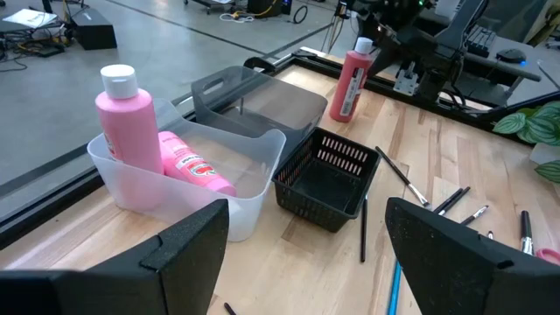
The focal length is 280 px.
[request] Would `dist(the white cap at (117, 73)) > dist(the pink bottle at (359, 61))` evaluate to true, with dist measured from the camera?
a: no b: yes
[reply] a
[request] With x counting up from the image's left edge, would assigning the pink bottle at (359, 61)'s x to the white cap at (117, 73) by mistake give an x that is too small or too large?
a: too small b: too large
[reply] b
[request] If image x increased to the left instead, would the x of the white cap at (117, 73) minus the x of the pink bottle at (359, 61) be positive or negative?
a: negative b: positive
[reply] b
